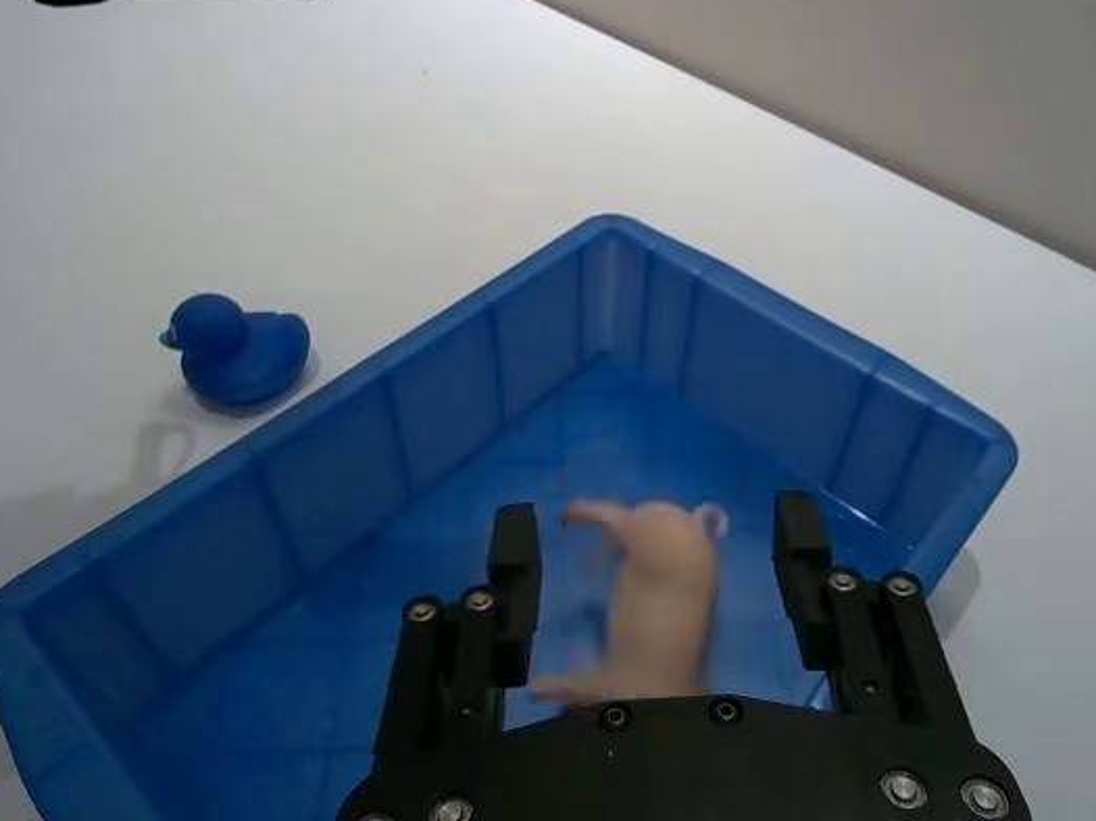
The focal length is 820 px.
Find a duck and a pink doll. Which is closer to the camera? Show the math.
Duck: pixel (236, 349), depth ≈ 32.9 cm
Pink doll: pixel (657, 628), depth ≈ 25.0 cm
Comparison: 25.0 < 32.9
Closer: pink doll
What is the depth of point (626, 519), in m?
0.290
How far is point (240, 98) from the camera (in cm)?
51.8
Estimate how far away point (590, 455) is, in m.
0.329
